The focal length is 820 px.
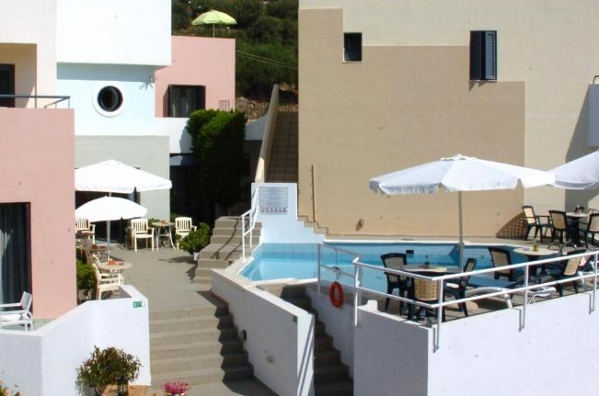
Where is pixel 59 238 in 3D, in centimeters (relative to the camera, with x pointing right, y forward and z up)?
(-418, 1418, -70)

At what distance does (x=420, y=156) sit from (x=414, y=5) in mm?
4435

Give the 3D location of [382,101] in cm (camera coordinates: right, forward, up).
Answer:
(243, 2406, 284)

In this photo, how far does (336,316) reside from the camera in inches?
580

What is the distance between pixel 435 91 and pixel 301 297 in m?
10.3

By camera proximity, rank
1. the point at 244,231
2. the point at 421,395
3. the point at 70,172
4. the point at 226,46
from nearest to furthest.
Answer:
the point at 421,395 → the point at 70,172 → the point at 244,231 → the point at 226,46

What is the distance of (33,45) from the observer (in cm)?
1871

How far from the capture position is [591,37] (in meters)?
24.1

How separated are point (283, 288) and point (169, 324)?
90.1 inches

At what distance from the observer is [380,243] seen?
2234 cm

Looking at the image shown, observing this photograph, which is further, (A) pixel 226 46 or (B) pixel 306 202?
(A) pixel 226 46

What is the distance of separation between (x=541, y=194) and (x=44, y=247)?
51.1 feet

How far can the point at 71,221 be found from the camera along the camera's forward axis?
14292 mm

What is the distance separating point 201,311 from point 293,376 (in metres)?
3.07

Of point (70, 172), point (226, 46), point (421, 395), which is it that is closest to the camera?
point (421, 395)

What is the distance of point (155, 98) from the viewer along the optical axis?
1056 inches

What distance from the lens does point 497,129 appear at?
24.1 metres

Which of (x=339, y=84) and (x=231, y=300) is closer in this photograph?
(x=231, y=300)

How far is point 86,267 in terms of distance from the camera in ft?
50.7

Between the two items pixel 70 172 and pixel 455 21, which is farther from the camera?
pixel 455 21

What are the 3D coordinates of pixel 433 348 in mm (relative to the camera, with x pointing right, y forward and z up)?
(1903, 11828, -2136)

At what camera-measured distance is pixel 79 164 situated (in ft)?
74.8

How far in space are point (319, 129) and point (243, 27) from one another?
4026 centimetres
